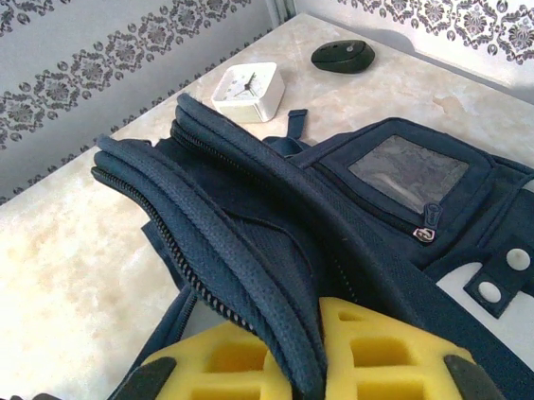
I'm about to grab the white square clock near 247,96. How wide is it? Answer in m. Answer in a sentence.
For the white square clock near 247,96, the width is 0.099m.
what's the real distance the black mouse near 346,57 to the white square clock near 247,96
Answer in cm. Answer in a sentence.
The real-world distance between the black mouse near 346,57 and the white square clock near 247,96 is approximately 15.5cm.
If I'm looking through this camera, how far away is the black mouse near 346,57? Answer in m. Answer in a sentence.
In camera coordinates, the black mouse near 346,57 has a depth of 0.541m.
